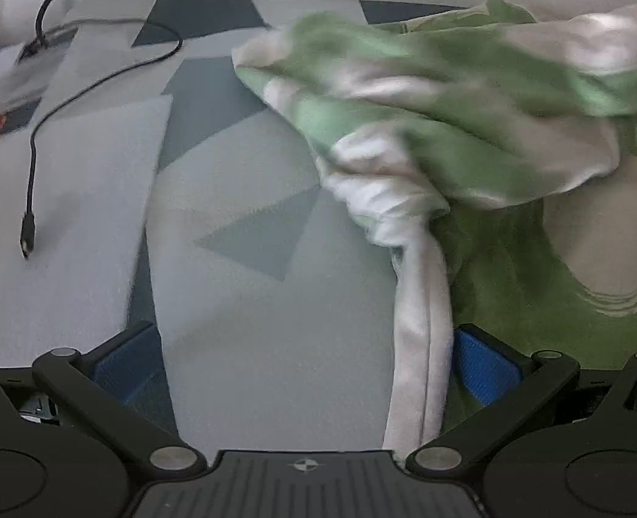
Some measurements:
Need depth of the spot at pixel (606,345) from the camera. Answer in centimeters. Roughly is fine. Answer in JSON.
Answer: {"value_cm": 16}
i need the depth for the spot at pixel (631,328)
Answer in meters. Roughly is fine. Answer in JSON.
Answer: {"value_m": 0.16}
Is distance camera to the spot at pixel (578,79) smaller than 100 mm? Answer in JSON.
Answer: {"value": false}
